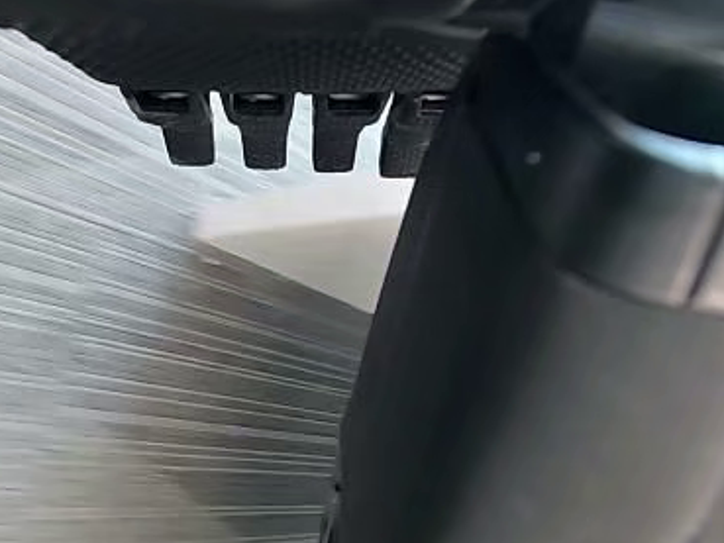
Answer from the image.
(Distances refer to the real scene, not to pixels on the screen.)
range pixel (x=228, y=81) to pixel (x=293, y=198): 0.578 meters
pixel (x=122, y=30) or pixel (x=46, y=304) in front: pixel (x=122, y=30)
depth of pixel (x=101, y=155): 0.664 meters
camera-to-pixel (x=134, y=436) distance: 0.699 meters
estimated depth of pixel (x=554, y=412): 0.051 meters
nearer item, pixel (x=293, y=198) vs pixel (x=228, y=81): pixel (x=228, y=81)
